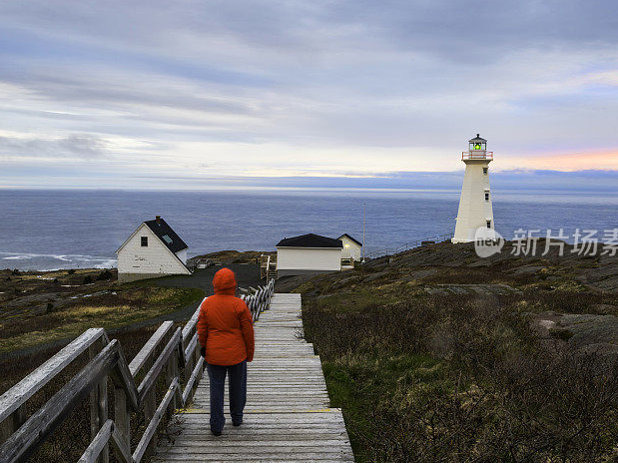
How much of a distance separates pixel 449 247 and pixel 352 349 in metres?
36.8

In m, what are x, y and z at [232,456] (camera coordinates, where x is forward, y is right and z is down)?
(4.84, -0.76, 2.22)

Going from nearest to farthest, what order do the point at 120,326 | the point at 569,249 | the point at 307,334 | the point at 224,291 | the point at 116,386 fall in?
1. the point at 116,386
2. the point at 224,291
3. the point at 307,334
4. the point at 120,326
5. the point at 569,249

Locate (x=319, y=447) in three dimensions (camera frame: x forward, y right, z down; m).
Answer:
(5.06, 0.11, 2.22)

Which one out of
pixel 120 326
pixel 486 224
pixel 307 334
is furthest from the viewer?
pixel 486 224

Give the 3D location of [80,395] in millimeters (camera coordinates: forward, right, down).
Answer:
(3145, -1472, 1059)

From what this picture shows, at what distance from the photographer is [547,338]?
10.3m

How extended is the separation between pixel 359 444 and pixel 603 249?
34.8m

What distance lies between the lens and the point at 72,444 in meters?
5.73

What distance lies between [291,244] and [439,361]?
3306cm

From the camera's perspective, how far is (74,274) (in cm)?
6281

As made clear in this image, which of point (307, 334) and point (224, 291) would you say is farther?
point (307, 334)

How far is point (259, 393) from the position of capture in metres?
7.49

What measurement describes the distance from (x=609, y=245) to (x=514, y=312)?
29.4 metres

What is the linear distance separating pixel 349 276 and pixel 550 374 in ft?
86.6

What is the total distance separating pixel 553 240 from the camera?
42.0 meters

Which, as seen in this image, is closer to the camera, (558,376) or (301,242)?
(558,376)

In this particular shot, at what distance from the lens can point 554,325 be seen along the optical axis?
37.1 ft

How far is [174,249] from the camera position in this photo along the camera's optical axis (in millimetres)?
46447

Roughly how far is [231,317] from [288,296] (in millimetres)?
16605

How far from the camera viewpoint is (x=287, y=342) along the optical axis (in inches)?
467

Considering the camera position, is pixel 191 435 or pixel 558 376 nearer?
pixel 191 435

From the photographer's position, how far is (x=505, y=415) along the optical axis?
4.66 meters
